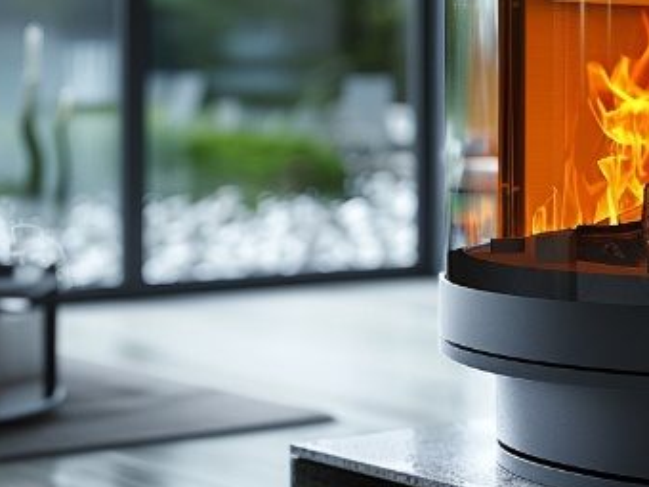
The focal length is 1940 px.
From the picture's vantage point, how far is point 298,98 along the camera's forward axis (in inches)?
248

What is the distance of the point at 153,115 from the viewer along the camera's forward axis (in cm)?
606

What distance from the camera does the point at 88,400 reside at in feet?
13.7

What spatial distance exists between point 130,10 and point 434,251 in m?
1.46

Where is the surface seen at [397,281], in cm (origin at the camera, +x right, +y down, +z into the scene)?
(25, 13, 665)

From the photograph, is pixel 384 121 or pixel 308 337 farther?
pixel 384 121

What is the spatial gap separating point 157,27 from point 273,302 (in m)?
0.93

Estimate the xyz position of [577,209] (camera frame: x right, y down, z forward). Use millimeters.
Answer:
(296, -40, 2262)

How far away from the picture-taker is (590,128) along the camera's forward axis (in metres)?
2.25

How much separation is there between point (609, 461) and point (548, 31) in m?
0.50

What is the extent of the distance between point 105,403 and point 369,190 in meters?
2.50

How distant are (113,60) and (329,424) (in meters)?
2.31

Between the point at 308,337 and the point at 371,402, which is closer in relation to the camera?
the point at 371,402

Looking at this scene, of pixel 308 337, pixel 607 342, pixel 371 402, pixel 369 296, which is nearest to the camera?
pixel 607 342

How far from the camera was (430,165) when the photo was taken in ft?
22.0

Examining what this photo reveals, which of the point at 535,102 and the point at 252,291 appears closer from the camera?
the point at 535,102

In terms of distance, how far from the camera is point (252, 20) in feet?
20.4

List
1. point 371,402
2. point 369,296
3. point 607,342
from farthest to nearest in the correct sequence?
point 369,296 > point 371,402 > point 607,342

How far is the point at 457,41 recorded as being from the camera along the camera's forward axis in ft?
7.91

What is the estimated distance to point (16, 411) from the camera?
3925 millimetres

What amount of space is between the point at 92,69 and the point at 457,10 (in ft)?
12.0

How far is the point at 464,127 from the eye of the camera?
240 cm

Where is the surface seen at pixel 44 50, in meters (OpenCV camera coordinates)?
(-0.84, -0.58, 5.83)
